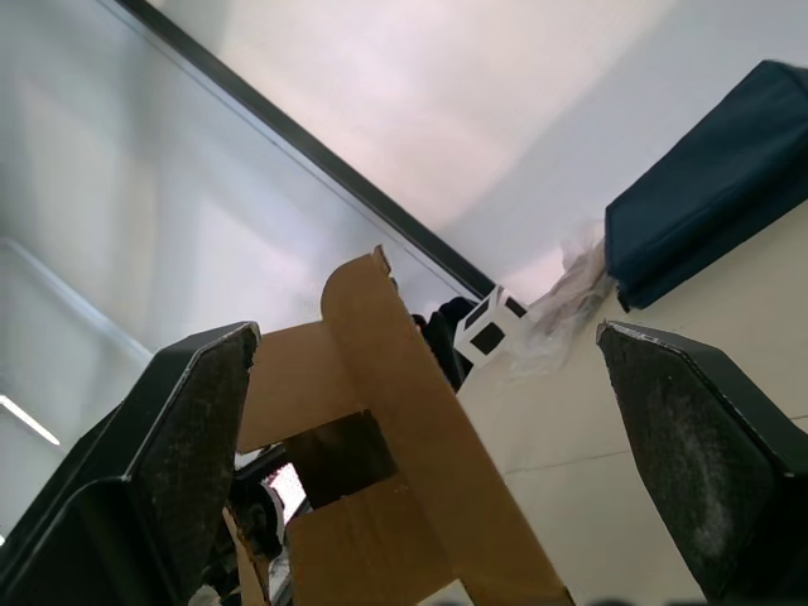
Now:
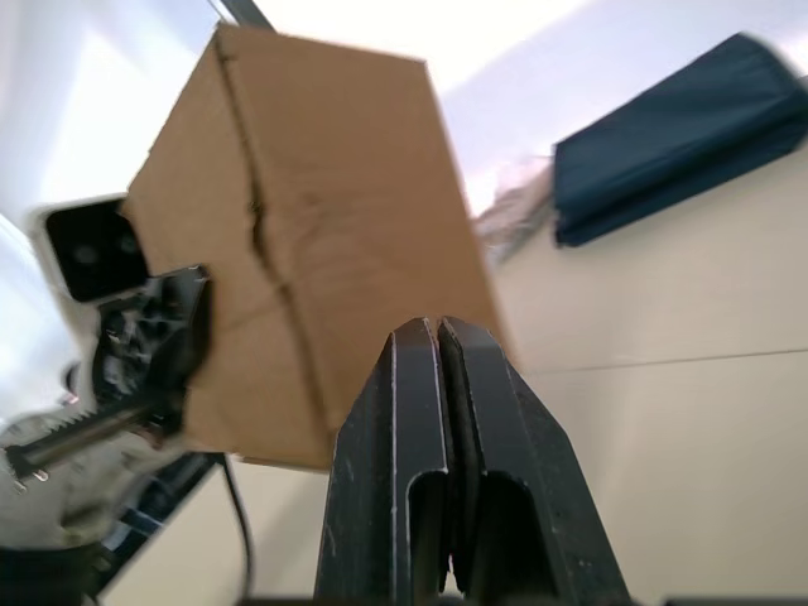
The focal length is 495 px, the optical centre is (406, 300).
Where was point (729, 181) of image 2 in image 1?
[781, 216]
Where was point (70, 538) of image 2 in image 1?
out of view
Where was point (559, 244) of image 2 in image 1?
[626, 307]
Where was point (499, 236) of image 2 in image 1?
[569, 309]
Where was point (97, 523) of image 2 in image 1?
out of view
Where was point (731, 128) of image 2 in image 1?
[765, 164]
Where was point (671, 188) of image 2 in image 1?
[720, 236]
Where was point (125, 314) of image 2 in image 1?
hidden
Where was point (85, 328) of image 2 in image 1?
hidden
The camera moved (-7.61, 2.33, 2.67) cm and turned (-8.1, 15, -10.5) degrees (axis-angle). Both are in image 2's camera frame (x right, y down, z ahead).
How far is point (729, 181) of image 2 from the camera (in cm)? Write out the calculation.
Match in image 1: (781, 216)
Lens distortion: small
Corrected for the turn = (781, 216) rotated by (8.1, -15, 10.5) degrees = (627, 211)
Parallax in x = 627 - 729 = -102 px
Pixels from centre = 627 - 406 = 221 px
Depth = (focal length · move right - pixels from centre · move ahead) / parallax = (495 · (-7.61) - 221 · 2.67) / (-102) = (-3766.95 - 590.07) / (-102) = -4357.02 / (-102) = 42.7 cm
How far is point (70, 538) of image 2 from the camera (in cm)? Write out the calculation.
Match in image 1: out of view, so can't triangulate
Depth ≈ 24.2 cm
